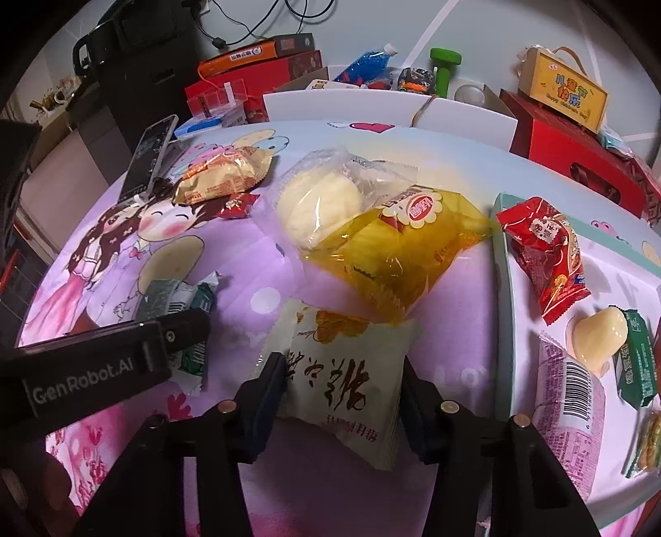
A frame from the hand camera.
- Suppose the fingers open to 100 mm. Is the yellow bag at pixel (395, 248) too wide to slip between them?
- no
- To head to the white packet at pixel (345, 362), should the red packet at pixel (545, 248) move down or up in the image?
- down
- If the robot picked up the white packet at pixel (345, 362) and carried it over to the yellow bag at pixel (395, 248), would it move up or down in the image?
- up
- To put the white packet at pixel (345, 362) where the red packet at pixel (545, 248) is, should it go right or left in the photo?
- right
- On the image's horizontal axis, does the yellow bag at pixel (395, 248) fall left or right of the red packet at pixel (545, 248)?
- left
